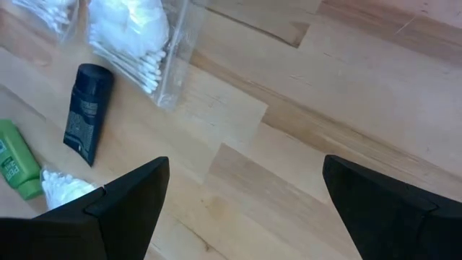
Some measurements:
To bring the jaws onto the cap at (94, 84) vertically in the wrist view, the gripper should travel 2.0cm up.
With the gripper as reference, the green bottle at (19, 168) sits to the left.
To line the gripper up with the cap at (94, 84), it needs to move 13.1cm to the left.
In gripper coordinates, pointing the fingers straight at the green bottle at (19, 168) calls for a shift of 25.0cm to the left and 8.0cm down.
